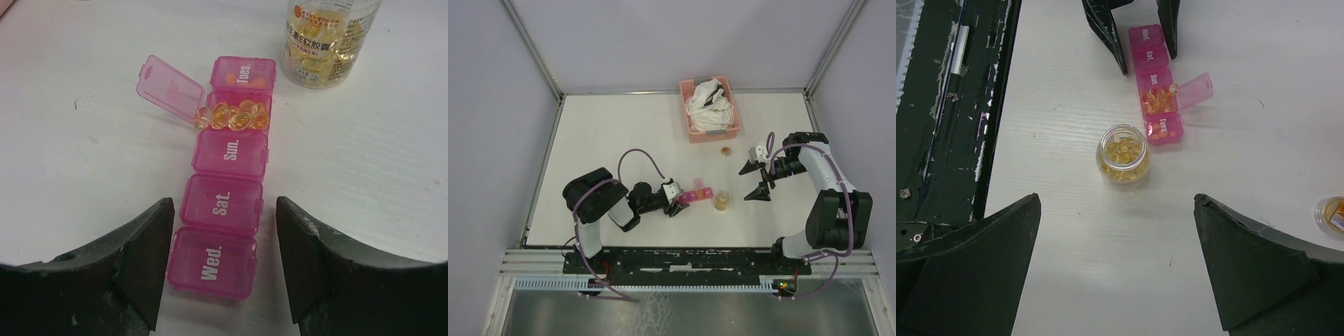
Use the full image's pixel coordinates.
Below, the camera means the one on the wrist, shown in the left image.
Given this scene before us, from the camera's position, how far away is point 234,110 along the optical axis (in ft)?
0.518

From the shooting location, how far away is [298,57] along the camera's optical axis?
17.4 centimetres

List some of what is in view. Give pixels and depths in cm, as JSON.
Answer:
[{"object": "magenta strip box", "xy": [222, 204], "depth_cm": 13.5}]

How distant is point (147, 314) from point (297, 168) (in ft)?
0.365

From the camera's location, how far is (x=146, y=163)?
0.174m

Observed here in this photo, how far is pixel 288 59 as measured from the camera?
184mm

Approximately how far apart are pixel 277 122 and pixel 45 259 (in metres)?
0.160

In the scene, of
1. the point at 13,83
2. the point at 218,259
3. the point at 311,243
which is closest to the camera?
the point at 311,243

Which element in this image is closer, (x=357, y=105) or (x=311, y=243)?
(x=311, y=243)

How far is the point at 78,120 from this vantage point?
0.630ft

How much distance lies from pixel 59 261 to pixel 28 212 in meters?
0.125

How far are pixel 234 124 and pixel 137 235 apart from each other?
83mm

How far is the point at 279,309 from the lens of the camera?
0.439 ft

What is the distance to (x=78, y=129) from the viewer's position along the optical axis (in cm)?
18.9

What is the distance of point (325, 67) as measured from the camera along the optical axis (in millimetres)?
171

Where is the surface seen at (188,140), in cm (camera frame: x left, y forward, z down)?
(2.6, 17.9, -1.8)

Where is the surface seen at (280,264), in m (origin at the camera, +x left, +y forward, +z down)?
(-0.027, 0.143, 0.051)

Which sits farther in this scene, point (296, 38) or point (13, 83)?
point (13, 83)
